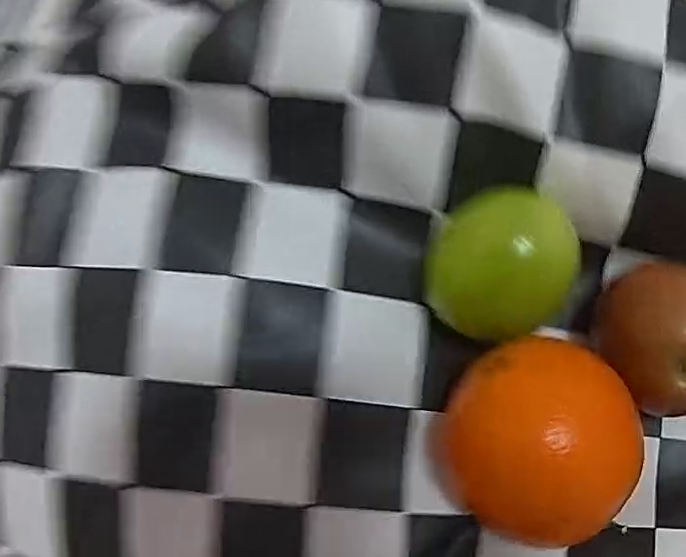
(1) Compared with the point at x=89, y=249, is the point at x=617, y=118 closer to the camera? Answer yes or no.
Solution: yes
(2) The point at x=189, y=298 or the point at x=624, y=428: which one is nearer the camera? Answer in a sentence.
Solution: The point at x=624, y=428 is nearer.
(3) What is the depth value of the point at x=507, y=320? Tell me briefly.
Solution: About 0.215m.
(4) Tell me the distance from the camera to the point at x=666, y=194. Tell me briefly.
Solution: Roughly 0.197m.
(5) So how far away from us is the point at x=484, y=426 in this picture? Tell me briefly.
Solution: Around 0.200m.
